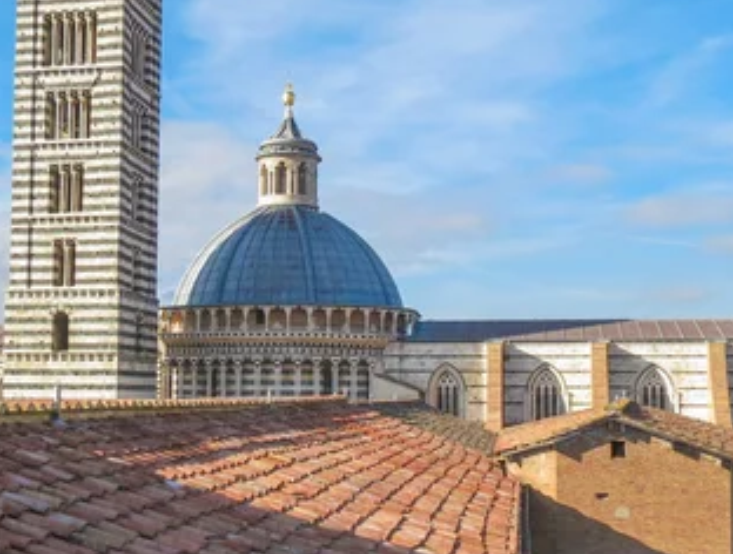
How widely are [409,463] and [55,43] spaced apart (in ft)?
73.6

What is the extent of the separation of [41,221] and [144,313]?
406 centimetres

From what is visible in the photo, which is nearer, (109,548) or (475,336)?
(109,548)

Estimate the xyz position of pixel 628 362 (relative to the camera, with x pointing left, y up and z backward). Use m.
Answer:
(-8.82, -2.90, -34.86)

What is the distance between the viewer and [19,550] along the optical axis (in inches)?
199

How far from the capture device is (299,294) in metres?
37.8

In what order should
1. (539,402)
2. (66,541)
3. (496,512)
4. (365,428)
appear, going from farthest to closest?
(539,402)
(365,428)
(496,512)
(66,541)

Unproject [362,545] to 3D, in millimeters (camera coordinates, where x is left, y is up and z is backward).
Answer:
(26, -1958, -7493)

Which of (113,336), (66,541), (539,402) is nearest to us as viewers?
(66,541)

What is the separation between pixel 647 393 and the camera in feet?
114

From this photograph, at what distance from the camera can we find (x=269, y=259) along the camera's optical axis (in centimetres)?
3871

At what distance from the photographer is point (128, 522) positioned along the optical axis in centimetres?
624

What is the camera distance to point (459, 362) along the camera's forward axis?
117 ft

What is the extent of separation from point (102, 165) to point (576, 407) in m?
17.2

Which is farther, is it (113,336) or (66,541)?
(113,336)

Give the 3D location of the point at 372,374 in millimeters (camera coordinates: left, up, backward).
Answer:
(-199, -3332, -35203)

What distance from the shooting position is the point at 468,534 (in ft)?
30.4

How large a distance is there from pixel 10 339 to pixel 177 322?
9073mm

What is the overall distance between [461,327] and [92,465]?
31.2 meters

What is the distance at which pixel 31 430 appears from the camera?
7.93m

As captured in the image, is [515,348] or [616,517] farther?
[515,348]

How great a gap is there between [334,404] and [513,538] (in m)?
8.81

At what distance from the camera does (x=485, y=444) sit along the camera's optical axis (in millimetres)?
19264
